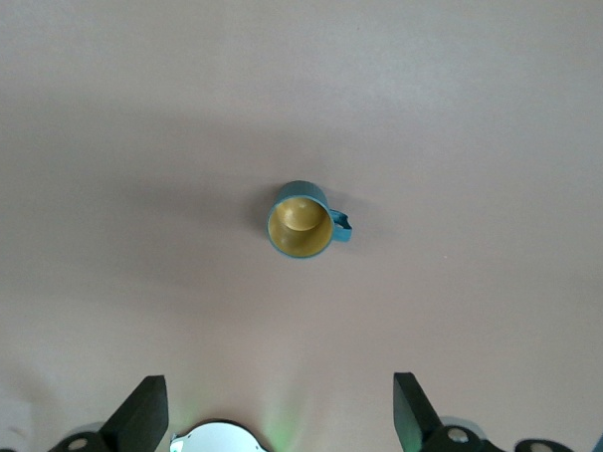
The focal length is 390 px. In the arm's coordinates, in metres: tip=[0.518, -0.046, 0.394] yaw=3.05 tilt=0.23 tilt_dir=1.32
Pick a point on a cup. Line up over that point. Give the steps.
Cup: at (301, 226)
Going straight down, the gripper lands at: (304, 196)
Gap right in the picture ≈ -0.005 m
Gap up in the picture ≈ -0.056 m
Picture right, in the arm's axes = (cos(yaw), sin(yaw)) = (cos(3.05), sin(3.05)) = (-0.996, 0.091)
Picture up, in the arm's axes = (-sin(yaw), cos(yaw)) = (-0.091, -0.996)
Move = gap right · picture right + gap up · picture up = -0.005 · (-0.996, 0.091) + (-0.056) · (-0.091, -0.996) = (0.010, 0.055) m
Target = tip + move = (0.518, -0.046) + (0.010, 0.055) = (0.528, 0.009) m
Length of the move = √(0.010² + 0.055²) = 0.056 m
Lined up already (within 0.02 m)? 0.056 ≥ 0.02, so no
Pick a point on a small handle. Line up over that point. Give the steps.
Small handle: at (341, 234)
Going straight down, the gripper lands at: (304, 196)
Gap right in the picture ≈ 0.047 m
Gap up in the picture ≈ -0.047 m
Picture right, in the arm's axes = (cos(yaw), sin(yaw)) = (cos(3.05), sin(3.05)) = (-0.996, 0.091)
Picture up, in the arm's axes = (-sin(yaw), cos(yaw)) = (-0.091, -0.996)
Move = gap right · picture right + gap up · picture up = 0.047 · (-0.996, 0.091) + (-0.047) · (-0.091, -0.996) = (-0.043, 0.051) m
Target = tip + move = (0.518, -0.046) + (-0.043, 0.051) = (0.475, 0.005) m
Length of the move = √((-0.043)² + 0.051²) = 0.067 m
Lined up already (within 0.02 m)? 0.067 ≥ 0.02, so no
